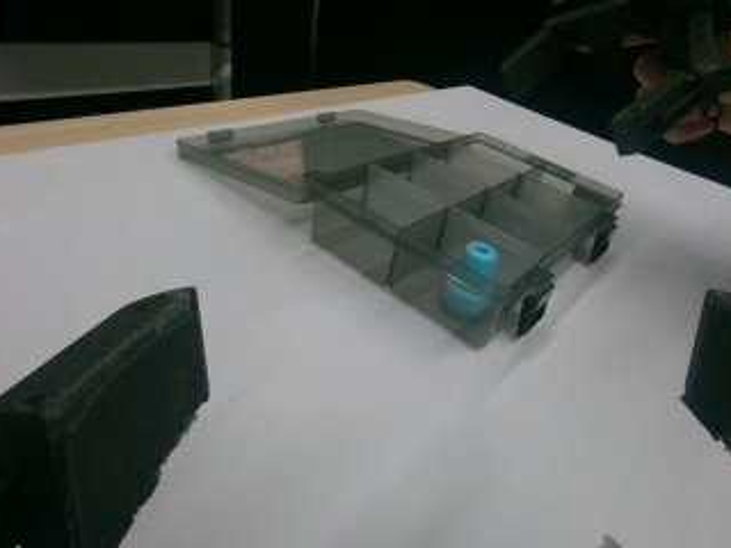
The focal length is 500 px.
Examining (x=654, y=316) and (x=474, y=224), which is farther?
(x=654, y=316)

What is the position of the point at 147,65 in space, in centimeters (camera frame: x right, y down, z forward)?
(-60.7, -58.5, 142.7)

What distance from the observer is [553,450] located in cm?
21.0

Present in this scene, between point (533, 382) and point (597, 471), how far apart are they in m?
0.051

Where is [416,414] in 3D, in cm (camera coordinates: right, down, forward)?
(2.3, 6.1, 21.5)

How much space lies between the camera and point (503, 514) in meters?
0.182

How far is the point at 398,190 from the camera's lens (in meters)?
0.311

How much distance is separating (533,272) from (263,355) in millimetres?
139

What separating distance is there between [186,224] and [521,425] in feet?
0.719

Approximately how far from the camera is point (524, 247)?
0.874 ft

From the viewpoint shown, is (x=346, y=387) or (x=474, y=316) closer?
(x=346, y=387)

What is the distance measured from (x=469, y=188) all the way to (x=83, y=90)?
4.882 ft

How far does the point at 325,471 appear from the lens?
0.615 feet

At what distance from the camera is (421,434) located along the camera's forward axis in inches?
8.14

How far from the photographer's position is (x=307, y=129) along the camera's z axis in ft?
1.473

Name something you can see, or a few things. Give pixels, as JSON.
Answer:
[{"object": "grey clear-plastic compartment box", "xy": [512, 195]}]

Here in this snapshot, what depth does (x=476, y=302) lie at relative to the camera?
246 millimetres

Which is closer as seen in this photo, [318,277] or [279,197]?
[318,277]
